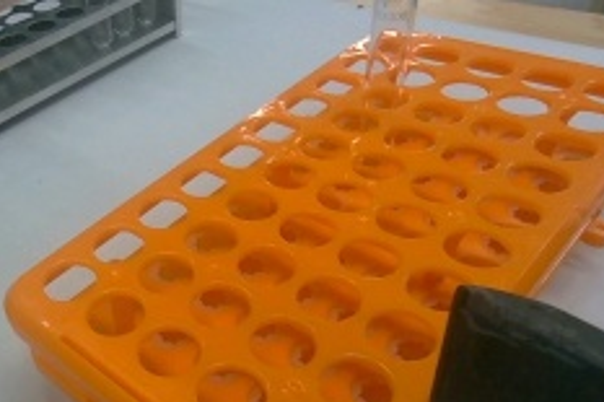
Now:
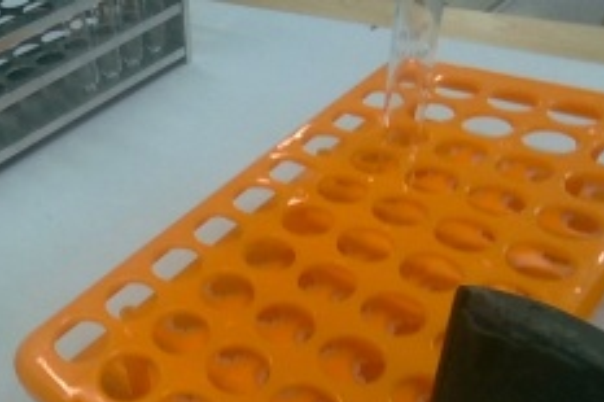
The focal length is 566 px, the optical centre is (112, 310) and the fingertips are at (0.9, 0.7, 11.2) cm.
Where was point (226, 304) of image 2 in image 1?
[210, 250]
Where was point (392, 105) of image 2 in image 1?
[374, 72]
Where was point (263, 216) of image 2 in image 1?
[248, 171]
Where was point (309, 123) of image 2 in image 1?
[295, 87]
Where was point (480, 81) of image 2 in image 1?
[459, 50]
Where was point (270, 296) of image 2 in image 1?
[253, 243]
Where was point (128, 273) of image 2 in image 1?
[117, 222]
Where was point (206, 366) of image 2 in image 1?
[189, 305]
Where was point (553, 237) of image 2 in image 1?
[522, 192]
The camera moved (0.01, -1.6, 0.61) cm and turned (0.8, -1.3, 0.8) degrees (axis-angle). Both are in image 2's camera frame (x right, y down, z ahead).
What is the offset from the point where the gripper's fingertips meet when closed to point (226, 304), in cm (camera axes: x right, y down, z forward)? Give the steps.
Same point in image 1: (210, 250)
Lens distortion: small
Corrected for the turn = (210, 250) rotated by (-0.8, 1.3, -0.8) degrees = (222, 256)
Disparity in y = 256 - 304 = -48 px
Pixels from centre = 256 - 310 = -54 px
Depth = (focal length * move down - pixels from centre * move ahead) / disparity = (566 * (-1.6) - (-54) * 0.61) / (-48) = (-905.6 - (-32.94)) / (-48) = -872.66 / (-48) = 18.2 cm
Right of the camera = (x - centre x) * depth / focal length = (226 - 112) * 18.2 / 566 = 3.7 cm
Down from the camera = (y - centre y) * depth / focal length = (304 - 310) * 18.2 / 566 = -0.2 cm
From the fingertips = (right, down, depth) - fingertips = (3.7, -0.2, 18.2) - (0.9, 0.7, 11.2) = (2.8, -0.9, 7.0) cm
Would closing now pinch that exact spot? no
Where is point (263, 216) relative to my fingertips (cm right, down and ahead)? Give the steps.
Same point in image 1: (248, 171)
Lens distortion: small
Corrected for the turn = (248, 171) rotated by (-0.8, 1.3, -0.8) degrees = (259, 177)
Disparity in y = 177 - 216 = -39 px
Pixels from centre = 177 - 310 = -133 px
Depth = (focal length * move down - pixels from centre * move ahead) / disparity = (566 * (-1.6) - (-133) * 0.61) / (-39) = (-905.6 - (-81.13)) / (-39) = -824.47 / (-39) = 21.1 cm
Right of the camera = (x - centre x) * depth / focal length = (263 - 112) * 21.1 / 566 = 5.6 cm
Down from the camera = (y - centre y) * depth / focal length = (216 - 310) * 21.1 / 566 = -3.5 cm
From the fingertips = (right, down, depth) - fingertips = (5.6, -3.5, 21.1) - (0.9, 0.7, 11.2) = (4.7, -4.2, 9.9) cm
Would closing now pinch that exact spot? no
